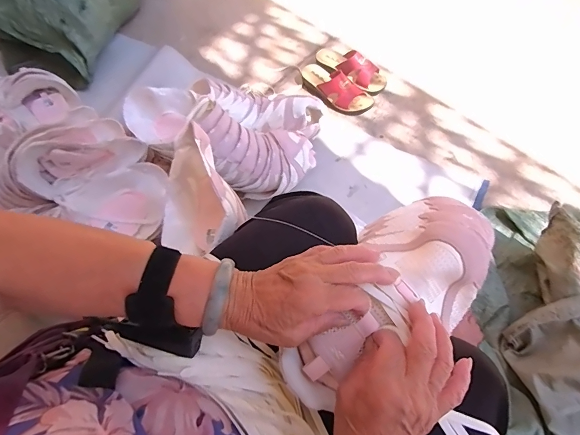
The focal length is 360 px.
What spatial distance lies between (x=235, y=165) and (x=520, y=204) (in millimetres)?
676

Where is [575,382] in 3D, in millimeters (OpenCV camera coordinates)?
(481, 277, 585)

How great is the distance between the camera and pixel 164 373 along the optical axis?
1.082 feet

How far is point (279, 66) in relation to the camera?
1.095 metres

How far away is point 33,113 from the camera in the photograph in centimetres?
95.6

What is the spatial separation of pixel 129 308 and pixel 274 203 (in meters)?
0.209

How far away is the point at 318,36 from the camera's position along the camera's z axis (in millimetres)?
1137

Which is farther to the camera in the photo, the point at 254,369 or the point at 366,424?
the point at 254,369

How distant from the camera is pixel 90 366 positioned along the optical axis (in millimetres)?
343

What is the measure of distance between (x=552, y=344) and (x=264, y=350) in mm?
585

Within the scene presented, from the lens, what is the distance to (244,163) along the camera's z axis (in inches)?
29.97

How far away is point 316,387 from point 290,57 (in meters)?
1.049

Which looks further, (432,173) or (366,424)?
(432,173)

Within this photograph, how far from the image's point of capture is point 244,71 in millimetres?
1089

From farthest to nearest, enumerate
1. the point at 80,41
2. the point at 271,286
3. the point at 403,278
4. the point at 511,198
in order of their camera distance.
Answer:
the point at 80,41 → the point at 511,198 → the point at 403,278 → the point at 271,286

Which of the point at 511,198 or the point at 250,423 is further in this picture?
the point at 511,198

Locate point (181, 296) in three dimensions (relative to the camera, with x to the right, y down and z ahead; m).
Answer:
(-0.085, 0.062, 0.285)

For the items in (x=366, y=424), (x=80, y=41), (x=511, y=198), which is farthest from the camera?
(x=80, y=41)

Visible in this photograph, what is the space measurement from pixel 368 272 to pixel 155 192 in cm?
56.8

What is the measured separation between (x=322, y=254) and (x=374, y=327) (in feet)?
0.262

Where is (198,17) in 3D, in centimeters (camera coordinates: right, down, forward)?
(-33.8, -74.5, 133.7)

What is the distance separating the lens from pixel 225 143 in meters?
0.727

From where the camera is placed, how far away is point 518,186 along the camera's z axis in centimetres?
86.5
